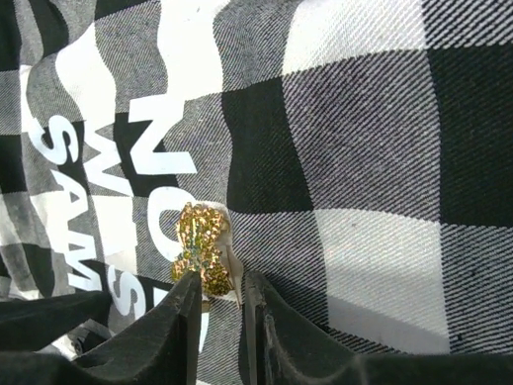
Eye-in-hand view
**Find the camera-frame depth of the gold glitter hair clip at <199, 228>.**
156 millimetres

